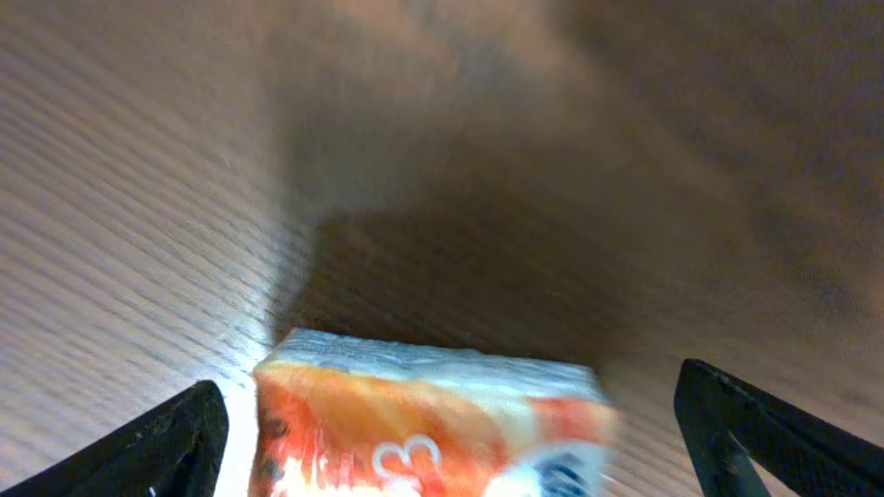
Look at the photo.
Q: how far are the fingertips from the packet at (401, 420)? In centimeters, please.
It's 1.2 centimeters.
